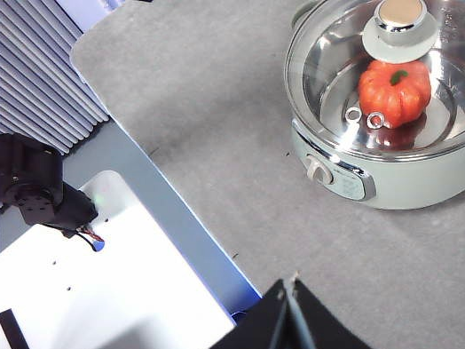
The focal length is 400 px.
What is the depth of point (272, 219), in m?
0.520
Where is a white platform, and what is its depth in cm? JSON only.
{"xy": [128, 304], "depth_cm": 51.7}
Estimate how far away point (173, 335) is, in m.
0.489
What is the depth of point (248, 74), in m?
0.621
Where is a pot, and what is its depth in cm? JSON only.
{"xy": [416, 164], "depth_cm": 37.1}
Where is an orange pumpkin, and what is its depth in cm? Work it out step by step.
Position in the image: (394, 91)
Edges: (358, 94), (430, 94)
Size in the image = 430 - 358 = 72 px
Physical size: about 7.8 cm
Depth = focal length * physical size / size in the image = 400 * 7.8 / 72 = 43.3 cm
